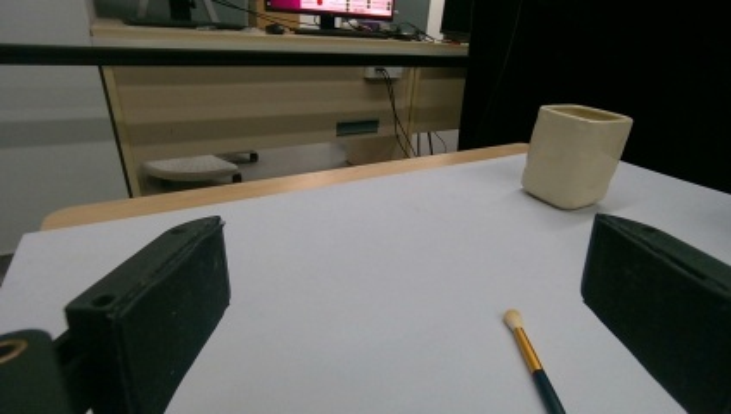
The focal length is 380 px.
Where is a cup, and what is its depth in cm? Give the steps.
Position in the image: (580, 135)
Edges: (531, 141), (614, 169)
Span in pixels = √((614 - 531)² + (169 - 141)²) = 88 px
Actual span ≈ 9.8 cm
Distance = focal length · actual span / span in pixels = 380 · 9.8 / 88 = 42.3 cm
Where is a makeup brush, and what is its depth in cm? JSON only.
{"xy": [514, 321], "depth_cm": 25.7}
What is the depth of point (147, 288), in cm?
6.2
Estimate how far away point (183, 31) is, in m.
1.180
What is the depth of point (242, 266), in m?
0.303
